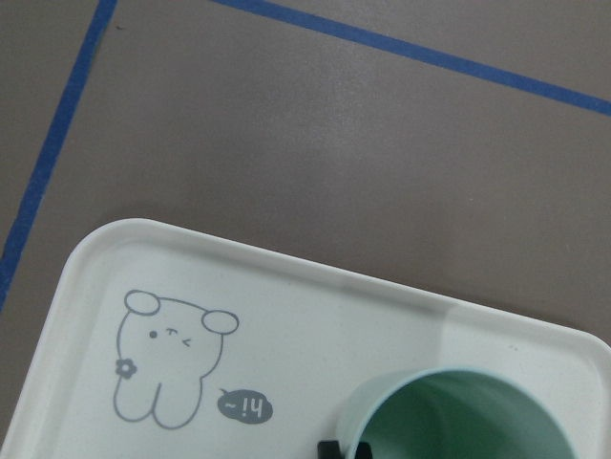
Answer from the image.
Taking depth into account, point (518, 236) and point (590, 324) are 6.6 centimeters apart.
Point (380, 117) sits 26.4 centimeters from the camera.
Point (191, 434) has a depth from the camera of 22.2 centimeters.
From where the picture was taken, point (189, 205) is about 24.3 centimeters away.
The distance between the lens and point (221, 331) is 23.1 centimeters.
